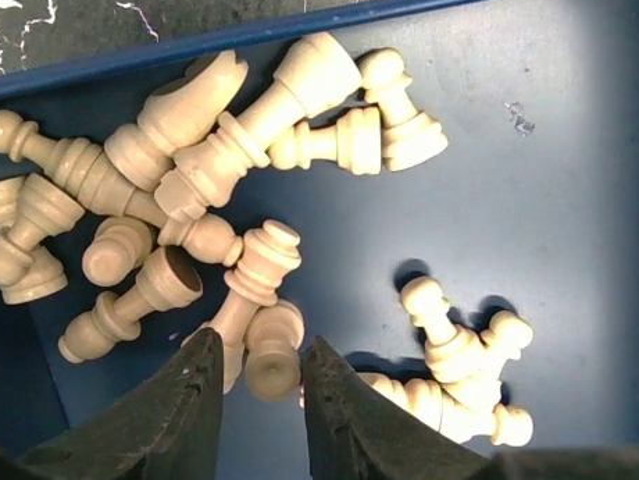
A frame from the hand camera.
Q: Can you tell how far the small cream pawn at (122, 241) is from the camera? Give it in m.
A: Somewhere near 0.145 m.
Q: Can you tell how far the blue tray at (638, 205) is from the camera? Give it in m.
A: Somewhere near 0.158 m.
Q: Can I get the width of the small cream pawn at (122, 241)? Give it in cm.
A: Something like 1.3 cm.
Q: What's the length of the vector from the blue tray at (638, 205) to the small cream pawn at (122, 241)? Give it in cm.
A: approx 13.4 cm
